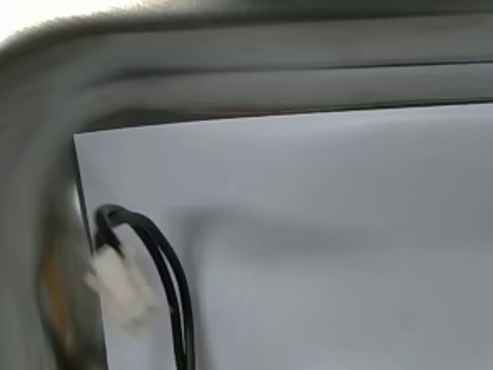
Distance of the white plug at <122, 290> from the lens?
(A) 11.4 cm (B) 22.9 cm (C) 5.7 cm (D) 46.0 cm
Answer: (A)
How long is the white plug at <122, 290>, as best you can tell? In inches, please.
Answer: 0.6 in
